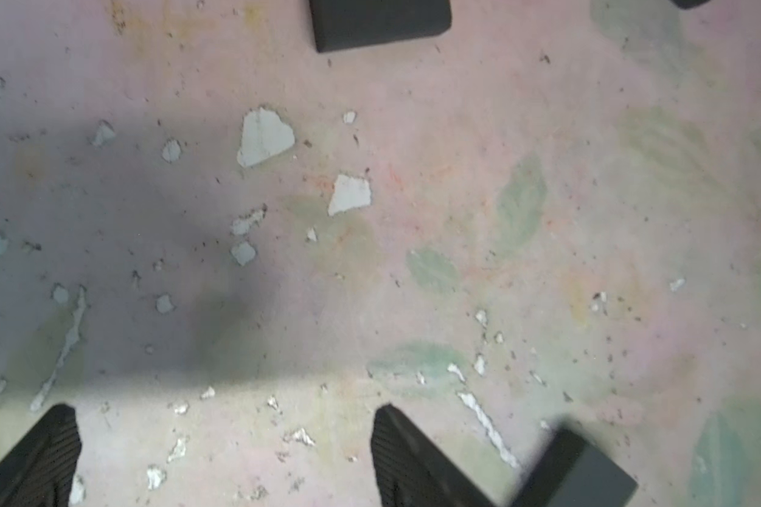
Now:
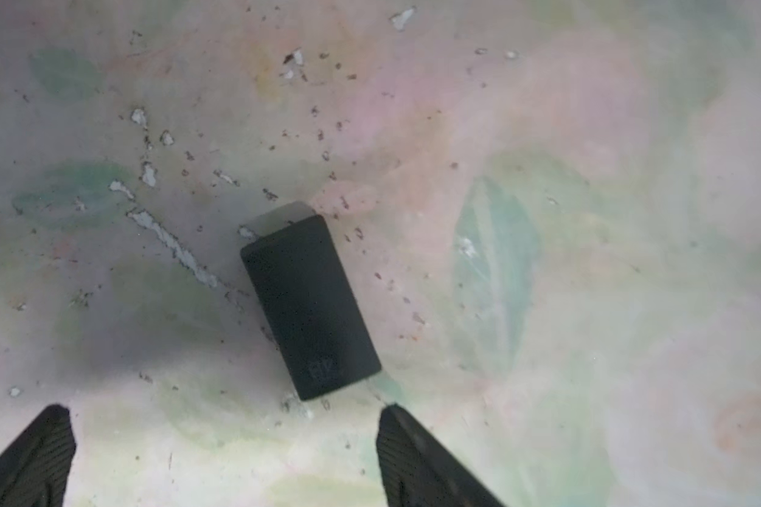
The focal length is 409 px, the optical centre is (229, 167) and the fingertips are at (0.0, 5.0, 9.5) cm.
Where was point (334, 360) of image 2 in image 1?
out of view
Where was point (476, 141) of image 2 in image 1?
[715, 384]
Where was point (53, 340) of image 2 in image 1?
[373, 493]
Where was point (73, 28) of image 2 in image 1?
[445, 237]
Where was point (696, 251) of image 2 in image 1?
out of view
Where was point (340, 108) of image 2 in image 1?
[627, 340]
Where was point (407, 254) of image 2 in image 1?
[658, 463]
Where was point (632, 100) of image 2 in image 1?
out of view
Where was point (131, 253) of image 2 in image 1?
[453, 426]
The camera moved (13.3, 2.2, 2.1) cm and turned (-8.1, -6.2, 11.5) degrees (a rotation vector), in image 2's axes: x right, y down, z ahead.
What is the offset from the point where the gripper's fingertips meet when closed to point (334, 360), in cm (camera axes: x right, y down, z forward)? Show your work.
Match in image 1: out of view, so can't triangulate
Depth ≈ 11.3 cm
Right of the camera ≈ 2.9 cm
Down from the camera ≈ 5.0 cm
Offset = (right, down, depth) - fingertips = (2.9, 5.0, 11.3) - (0.0, 5.0, 9.5) = (2.9, 0.0, 1.8) cm
Between the fingers? no
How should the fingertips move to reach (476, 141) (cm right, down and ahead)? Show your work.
Match in image 1: (715, 384)
Lens distortion: small
With the camera's turn undone = (715, 384) rotated by (8.1, 6.2, -11.5) degrees = (841, 229)
Disparity in x = 841 - 476 = 365 px
Pixels from centre = 841 - 229 = 612 px
Depth = (focal length * move right - pixels from centre * move ahead) / disparity = (409 * 13.3 - 612 * 2.1) / 365 = (5439.7 - 1285.2) / 365 = 4154.5 / 365 = 11.4 cm
Right of the camera = (x - centre x) * depth / focal length = (476 - 229) * 11.4 / 409 = 6.9 cm
Down from the camera = (y - centre y) * depth / focal length = (141 - 167) * 11.4 / 409 = -0.7 cm
Offset = (right, down, depth) - fingertips = (6.9, -0.7, 11.4) - (0.0, 5.0, 9.5) = (6.9, -5.7, 1.9) cm
Between the fingers? no
